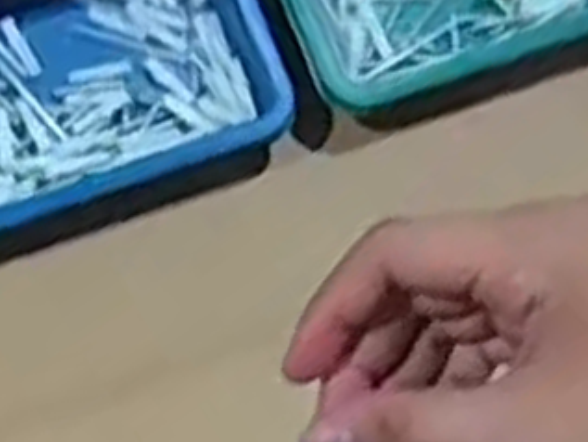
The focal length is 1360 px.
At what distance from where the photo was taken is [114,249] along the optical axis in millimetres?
632

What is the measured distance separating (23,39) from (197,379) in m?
0.18

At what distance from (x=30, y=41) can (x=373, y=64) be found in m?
0.16

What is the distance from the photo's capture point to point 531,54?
2.154 ft

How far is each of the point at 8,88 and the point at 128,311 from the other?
11.8 cm

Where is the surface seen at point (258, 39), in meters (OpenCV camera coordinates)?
(-0.016, -0.081, 0.613)

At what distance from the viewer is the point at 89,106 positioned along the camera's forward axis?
61.1 centimetres

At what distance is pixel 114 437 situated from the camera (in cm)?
61.9

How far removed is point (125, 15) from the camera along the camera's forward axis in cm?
62.5

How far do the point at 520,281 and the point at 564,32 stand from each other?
33.8cm

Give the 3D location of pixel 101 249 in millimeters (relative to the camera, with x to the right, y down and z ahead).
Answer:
(-90, 13, 630)

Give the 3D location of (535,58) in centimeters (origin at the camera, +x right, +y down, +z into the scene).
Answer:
(11.2, -7.6, 65.9)

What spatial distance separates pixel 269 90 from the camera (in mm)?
610

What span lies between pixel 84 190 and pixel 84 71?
6.2 centimetres

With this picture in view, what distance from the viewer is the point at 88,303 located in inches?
24.54

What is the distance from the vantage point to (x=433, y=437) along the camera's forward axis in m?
0.36

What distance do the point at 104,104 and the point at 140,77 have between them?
21 millimetres

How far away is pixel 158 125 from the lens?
0.61 meters
